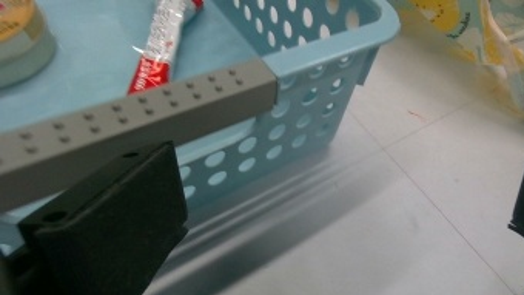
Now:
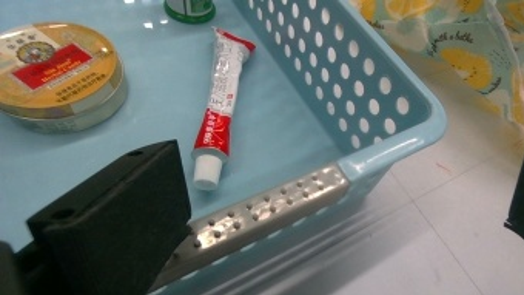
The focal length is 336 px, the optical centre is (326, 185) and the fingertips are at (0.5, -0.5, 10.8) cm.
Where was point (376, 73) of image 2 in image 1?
out of view
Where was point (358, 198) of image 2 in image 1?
[317, 143]
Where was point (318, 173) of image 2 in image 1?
[235, 68]
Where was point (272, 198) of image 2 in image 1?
[174, 92]
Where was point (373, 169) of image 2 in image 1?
[310, 66]
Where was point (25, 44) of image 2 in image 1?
out of view
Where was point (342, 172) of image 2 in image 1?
[268, 67]
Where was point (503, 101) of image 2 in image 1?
[475, 42]
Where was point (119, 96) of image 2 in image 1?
[42, 51]
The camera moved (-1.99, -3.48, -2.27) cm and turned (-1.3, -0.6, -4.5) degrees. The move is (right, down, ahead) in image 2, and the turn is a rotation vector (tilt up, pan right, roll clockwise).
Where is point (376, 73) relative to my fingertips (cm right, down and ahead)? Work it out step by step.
Match in image 1: out of view, so can't triangulate
Depth ≈ 17.6 cm
Right of the camera = (x − centre x) × depth / focal length = (376 − 326) × 17.6 / 336 = 2.6 cm
Down from the camera = (y − centre y) × depth / focal length = (73 − 185) × 17.6 / 336 = -5.9 cm
From the fingertips = (right, down, depth) − fingertips = (2.6, -5.9, 17.6) − (0.5, -0.5, 10.8) = (2.1, -5.4, 6.8) cm
If I closed now, would that point be between the fingertips? no
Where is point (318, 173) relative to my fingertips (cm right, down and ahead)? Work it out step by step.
Match in image 1: (235, 68)
Lens distortion: small
With the camera's turn undone = (235, 68) rotated by (1.3, 0.6, 4.5) degrees = (248, 53)
Disparity in y = 53 − 173 = -120 px
Pixels from centre = 53 − 185 = -132 px
Depth = (focal length × move down − pixels from centre × move ahead) / disparity = (336 × (-3.48) − (-132) × (-2.27)) / (-120) = (-1169.28 − 299.64) / (-120) = -1468.92 / (-120) = 12.2 cm
Right of the camera = (x − centre x) × depth / focal length = (318 − 326) × 12.2 / 336 = -0.3 cm
Down from the camera = (y − centre y) × depth / focal length = (173 − 185) × 12.2 / 336 = -0.4 cm
From the fingertips = (right, down, depth) − fingertips = (-0.3, -0.4, 12.2) − (0.5, -0.5, 10.8) = (-0.8, 0.1, 1.4) cm
If I closed now, would that point be between the fingertips? maybe
